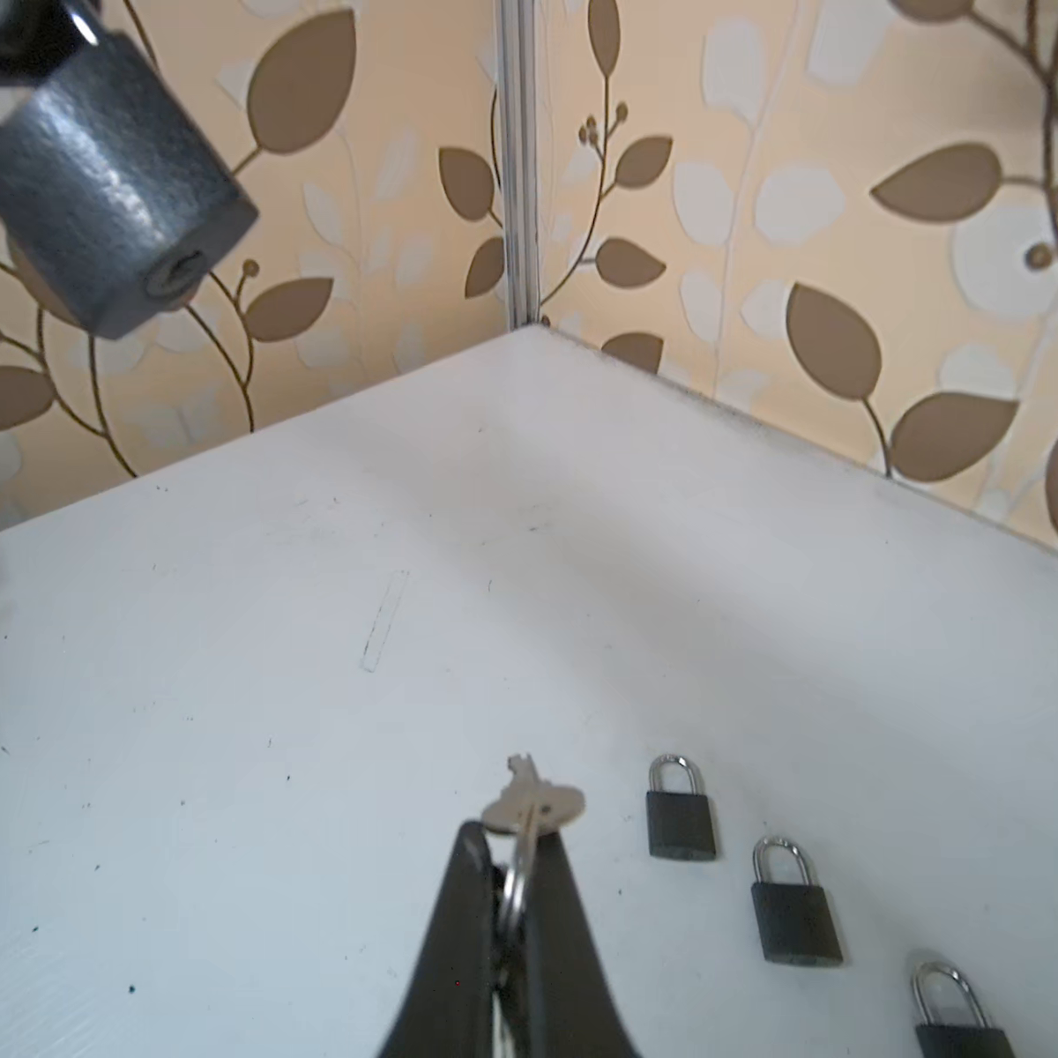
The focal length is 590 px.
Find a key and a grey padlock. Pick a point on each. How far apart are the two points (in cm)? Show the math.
Key: pixel (532, 795), depth ≈ 9.3 cm
Grey padlock: pixel (104, 182), depth ≈ 8.6 cm
Difference across the image ≈ 10.7 cm
Depth difference = 9.3 - 8.6 = 0.7 cm
Distance = sqrt(difference across the image^2 + depth difference^2) = sqrt(10.7^2 + 0.7^2) = 10.7 cm
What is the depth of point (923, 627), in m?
0.402
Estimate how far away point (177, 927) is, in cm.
28.6
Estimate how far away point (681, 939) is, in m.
0.273
